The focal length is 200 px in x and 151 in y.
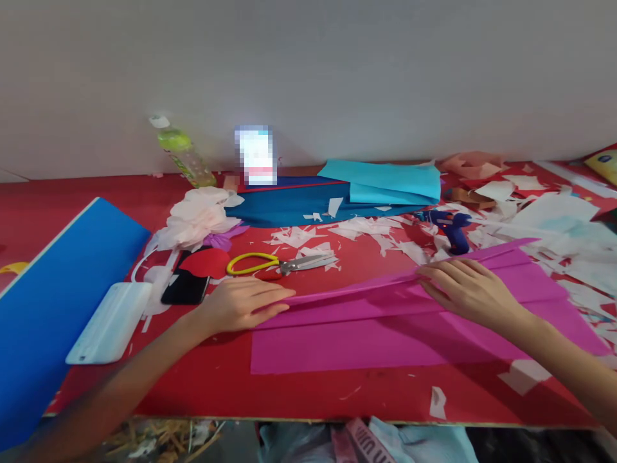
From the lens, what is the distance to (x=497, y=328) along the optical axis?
240mm

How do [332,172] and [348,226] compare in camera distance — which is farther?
[332,172]

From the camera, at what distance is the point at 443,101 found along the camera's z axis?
523 mm

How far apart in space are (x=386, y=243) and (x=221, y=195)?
1.274 feet

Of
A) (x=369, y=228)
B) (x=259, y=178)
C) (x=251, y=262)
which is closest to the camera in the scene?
(x=251, y=262)

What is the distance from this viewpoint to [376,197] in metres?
0.479

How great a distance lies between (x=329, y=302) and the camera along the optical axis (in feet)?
1.072

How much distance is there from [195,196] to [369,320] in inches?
19.07

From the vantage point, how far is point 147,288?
34.9cm

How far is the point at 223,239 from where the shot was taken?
0.423 m

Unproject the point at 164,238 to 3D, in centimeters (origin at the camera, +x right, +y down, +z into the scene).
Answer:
(-28.0, 1.9, 37.8)

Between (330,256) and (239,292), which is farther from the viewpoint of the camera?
(330,256)

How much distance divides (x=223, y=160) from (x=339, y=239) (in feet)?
1.387

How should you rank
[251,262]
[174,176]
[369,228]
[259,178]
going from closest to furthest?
[251,262] → [369,228] → [259,178] → [174,176]

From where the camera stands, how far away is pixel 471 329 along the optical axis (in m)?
0.318

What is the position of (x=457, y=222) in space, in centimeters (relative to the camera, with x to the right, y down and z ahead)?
(25.9, -1.9, 36.6)

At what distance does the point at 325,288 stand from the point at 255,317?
5.79 inches

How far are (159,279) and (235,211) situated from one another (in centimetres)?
23.4

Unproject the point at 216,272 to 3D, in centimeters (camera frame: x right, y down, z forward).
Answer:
(-17.7, 10.4, 37.6)

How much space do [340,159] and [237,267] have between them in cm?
43.7

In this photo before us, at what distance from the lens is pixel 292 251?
1.332 feet

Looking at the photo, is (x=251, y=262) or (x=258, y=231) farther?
(x=258, y=231)

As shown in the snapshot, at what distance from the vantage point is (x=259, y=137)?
0.419 metres
